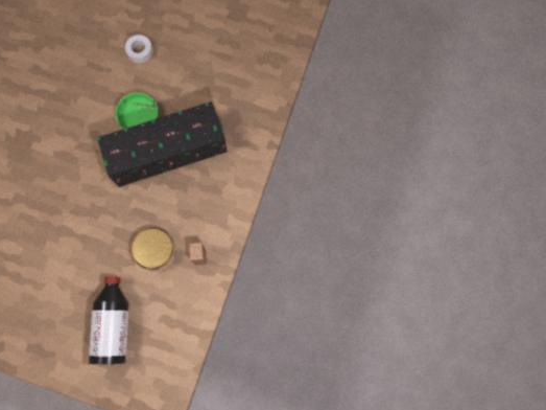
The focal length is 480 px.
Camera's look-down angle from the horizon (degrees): 75°
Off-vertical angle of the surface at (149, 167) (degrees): 1°
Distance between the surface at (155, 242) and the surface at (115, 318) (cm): 16.3 centimetres
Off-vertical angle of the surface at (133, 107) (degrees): 89°
